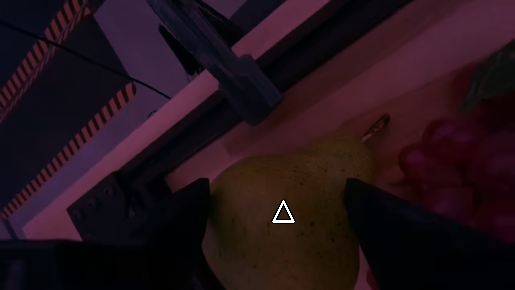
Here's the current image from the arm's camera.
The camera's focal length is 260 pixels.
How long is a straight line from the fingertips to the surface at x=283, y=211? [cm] 1.7cm
